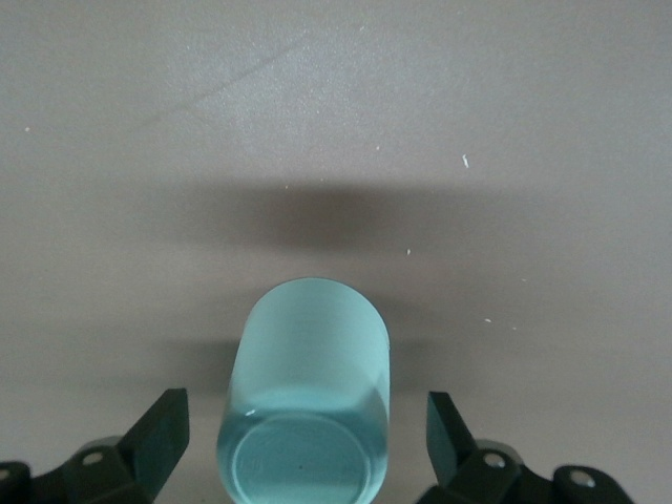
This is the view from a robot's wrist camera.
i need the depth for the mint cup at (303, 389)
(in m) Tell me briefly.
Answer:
The mint cup at (303, 389) has a depth from the camera of 0.12 meters.
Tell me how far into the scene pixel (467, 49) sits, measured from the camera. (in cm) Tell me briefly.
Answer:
Pixel (467, 49) appears at a camera distance of 17 centimeters.
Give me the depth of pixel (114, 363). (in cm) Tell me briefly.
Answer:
The distance between the lens and pixel (114, 363) is 21 centimeters.
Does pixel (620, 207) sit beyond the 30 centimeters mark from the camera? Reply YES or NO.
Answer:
NO.
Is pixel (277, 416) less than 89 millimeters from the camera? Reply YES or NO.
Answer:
NO.
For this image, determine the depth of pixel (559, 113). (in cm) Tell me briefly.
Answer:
The distance between the lens and pixel (559, 113) is 18 centimeters.
